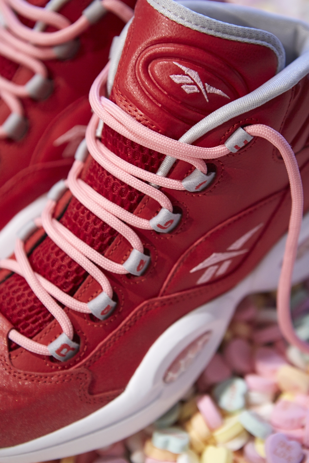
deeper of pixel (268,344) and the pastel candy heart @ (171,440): Pixel (268,344)
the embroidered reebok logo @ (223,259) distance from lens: 24 cm
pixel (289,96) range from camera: 21 cm
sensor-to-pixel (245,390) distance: 25 cm
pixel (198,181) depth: 21 cm
